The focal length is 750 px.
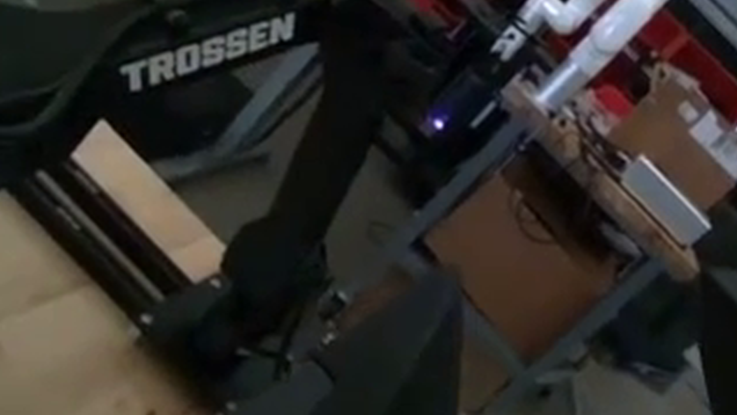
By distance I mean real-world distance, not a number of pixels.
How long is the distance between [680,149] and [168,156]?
1609 mm

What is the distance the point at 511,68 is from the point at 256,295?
67.09 inches

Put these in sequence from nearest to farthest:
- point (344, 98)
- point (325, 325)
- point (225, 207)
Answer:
point (344, 98)
point (325, 325)
point (225, 207)

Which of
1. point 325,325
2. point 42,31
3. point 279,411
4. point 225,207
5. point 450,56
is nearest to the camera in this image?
point 279,411

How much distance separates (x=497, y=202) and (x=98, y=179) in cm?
164.2

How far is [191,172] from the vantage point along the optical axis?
2520mm

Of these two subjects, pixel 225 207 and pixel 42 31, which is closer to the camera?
pixel 42 31

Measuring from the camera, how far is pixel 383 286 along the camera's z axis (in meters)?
2.493

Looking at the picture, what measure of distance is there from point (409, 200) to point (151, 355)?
2.879m

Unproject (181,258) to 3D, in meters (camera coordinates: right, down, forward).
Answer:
(-0.185, 0.051, 0.821)

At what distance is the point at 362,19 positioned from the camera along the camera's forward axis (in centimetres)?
43.7

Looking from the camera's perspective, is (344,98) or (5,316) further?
(5,316)

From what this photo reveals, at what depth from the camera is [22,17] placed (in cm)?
35.6

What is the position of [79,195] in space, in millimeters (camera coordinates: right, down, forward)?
(-269, -12, 782)

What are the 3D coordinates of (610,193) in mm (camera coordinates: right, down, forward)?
(705, -39, 2106)

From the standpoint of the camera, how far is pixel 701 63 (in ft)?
14.018

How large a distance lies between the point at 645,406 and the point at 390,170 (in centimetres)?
176.0

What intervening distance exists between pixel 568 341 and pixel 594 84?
0.876 metres

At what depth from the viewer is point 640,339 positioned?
2793 millimetres

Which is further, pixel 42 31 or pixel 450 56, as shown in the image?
pixel 450 56

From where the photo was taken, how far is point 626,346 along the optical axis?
2.814 meters

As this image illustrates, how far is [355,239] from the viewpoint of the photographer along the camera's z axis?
9.733 ft

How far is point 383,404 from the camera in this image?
6.7 cm
